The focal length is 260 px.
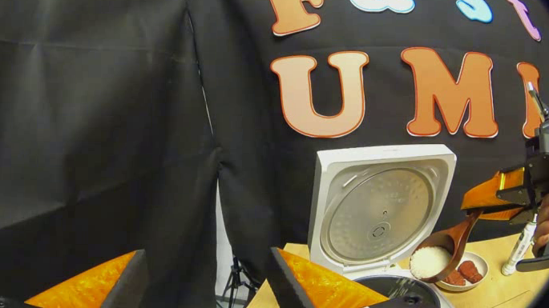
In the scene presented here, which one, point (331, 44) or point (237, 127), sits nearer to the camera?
point (331, 44)

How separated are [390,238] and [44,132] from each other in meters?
0.686

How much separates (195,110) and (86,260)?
70.3 cm

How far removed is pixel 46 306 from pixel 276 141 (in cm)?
95.8

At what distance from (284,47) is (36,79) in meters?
0.798

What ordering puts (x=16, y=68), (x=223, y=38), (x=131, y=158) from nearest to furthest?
(x=16, y=68) → (x=131, y=158) → (x=223, y=38)

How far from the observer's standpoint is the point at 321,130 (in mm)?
889

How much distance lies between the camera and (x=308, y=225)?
1005 millimetres

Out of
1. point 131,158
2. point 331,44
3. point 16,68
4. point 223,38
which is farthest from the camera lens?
point 223,38

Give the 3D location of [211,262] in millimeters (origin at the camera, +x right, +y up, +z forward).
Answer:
(-269, -589, 1085)

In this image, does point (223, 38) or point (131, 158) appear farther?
point (223, 38)

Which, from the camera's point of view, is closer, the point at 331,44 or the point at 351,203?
the point at 351,203

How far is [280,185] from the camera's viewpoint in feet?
3.402

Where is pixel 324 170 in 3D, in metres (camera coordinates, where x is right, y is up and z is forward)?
(0.066, -0.025, 0.331)

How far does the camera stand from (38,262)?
1.008ft

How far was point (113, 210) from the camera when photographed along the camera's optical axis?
1.740 feet

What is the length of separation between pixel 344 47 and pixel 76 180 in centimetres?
89.4

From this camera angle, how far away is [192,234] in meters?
0.902

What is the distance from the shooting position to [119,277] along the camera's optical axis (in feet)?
0.308

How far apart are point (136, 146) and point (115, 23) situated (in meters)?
0.416

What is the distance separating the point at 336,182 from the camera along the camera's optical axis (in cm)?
34.3

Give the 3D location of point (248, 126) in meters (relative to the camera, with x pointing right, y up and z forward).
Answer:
(-0.103, 0.122, 1.002)

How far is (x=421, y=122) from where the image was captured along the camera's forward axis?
72.4 centimetres
